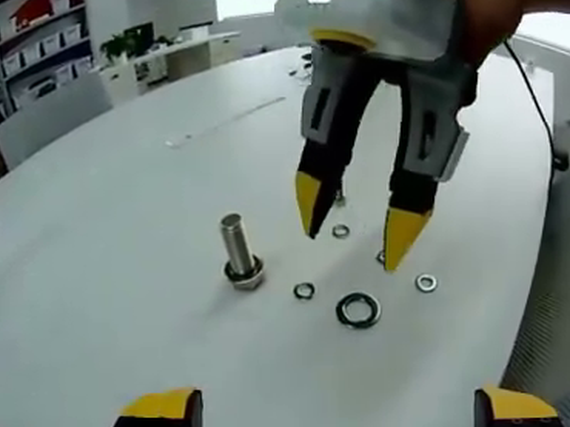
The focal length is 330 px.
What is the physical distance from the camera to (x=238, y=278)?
0.278m

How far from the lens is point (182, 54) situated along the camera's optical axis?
2968 millimetres

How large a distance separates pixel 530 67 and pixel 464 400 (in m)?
1.779

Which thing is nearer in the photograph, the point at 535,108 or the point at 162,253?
the point at 162,253

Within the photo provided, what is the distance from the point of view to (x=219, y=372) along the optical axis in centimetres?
22.1

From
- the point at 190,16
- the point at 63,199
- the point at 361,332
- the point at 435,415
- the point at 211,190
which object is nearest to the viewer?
the point at 435,415

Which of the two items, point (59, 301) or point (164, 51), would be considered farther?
point (164, 51)

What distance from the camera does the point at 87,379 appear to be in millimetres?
219

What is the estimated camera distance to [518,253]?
0.909ft

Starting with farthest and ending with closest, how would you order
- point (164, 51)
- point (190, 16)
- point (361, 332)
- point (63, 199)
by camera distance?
point (190, 16)
point (164, 51)
point (63, 199)
point (361, 332)

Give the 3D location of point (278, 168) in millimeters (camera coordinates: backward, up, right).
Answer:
(-457, 63, -10)

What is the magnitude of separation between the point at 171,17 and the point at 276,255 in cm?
476.3

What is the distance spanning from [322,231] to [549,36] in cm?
259.6

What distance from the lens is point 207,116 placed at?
27.41 inches

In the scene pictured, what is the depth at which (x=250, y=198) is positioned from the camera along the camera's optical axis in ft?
1.324

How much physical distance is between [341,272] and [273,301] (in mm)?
67

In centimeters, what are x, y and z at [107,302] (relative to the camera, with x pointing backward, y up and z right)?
(-28.9, -8.4, -18.5)

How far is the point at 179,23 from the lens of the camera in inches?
150.25

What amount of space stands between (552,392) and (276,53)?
1.508 meters

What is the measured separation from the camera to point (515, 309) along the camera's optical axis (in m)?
0.225

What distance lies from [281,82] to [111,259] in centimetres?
69.6

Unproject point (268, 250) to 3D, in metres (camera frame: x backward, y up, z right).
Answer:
(-0.322, -0.036, -0.016)

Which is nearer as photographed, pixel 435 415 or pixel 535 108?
pixel 435 415
